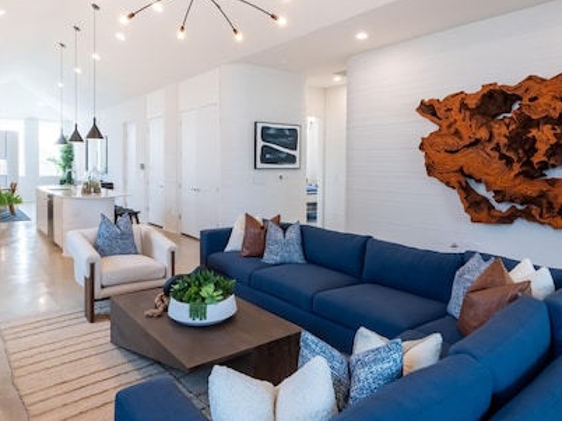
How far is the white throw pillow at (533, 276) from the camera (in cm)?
213.7
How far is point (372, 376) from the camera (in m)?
1.246
